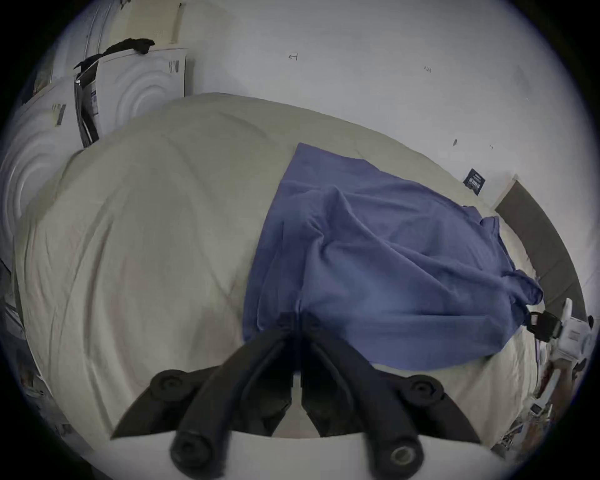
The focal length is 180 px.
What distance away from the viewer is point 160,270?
115 mm

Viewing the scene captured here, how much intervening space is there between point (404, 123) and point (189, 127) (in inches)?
37.25

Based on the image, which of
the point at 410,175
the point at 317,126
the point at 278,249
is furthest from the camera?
the point at 317,126

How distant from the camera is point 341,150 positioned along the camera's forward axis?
0.34m

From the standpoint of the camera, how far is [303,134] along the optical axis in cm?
36.0

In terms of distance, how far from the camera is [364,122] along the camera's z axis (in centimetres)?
73.6

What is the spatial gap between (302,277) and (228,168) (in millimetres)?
175

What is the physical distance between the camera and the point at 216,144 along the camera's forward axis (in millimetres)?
254

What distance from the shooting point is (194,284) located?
11.8 centimetres

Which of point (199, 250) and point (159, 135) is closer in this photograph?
point (199, 250)

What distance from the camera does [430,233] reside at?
22.3 centimetres

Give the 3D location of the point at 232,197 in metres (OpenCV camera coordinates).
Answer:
(-0.074, -0.047, 0.182)

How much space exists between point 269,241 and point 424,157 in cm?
95.8

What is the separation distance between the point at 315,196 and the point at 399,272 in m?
0.13

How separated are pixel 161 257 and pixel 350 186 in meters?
0.24

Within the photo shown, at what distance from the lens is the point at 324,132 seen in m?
0.42

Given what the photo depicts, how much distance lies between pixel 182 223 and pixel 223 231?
0.04 m

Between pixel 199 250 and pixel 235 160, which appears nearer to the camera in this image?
pixel 199 250

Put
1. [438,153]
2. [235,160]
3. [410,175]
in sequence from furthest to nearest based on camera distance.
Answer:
[438,153] > [410,175] > [235,160]

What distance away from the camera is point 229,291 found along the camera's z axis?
122mm

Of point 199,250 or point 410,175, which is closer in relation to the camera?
point 199,250

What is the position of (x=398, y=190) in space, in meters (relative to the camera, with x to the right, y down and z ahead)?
(0.169, -0.087, 0.267)

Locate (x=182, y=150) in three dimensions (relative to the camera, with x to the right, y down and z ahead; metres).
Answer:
(-0.196, -0.151, 0.228)
